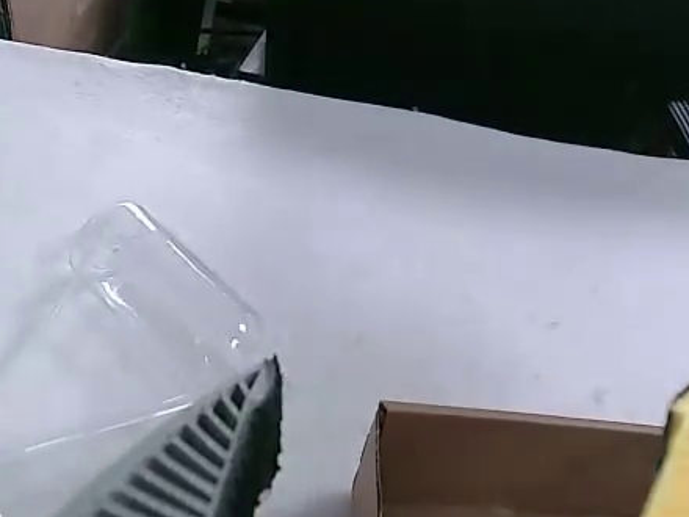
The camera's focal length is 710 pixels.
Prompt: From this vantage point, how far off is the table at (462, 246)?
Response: Maybe 37.3 centimetres.

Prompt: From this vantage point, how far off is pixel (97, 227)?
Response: Maybe 33.5 centimetres.

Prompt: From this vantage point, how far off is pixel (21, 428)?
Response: Maybe 25.4 centimetres.

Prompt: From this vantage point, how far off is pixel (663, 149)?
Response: Maybe 59.5 centimetres.

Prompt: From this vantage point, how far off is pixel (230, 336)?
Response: Maybe 30.1 centimetres.

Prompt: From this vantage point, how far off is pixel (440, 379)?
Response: Maybe 30.4 centimetres.

